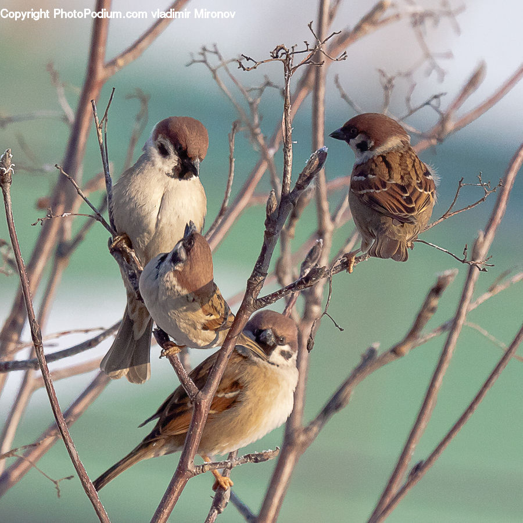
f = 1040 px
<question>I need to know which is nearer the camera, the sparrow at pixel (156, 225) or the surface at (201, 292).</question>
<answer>the surface at (201, 292)</answer>
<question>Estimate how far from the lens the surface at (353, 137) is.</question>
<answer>approx. 59.1 cm</answer>
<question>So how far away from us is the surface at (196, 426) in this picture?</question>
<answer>approx. 38.8 cm</answer>
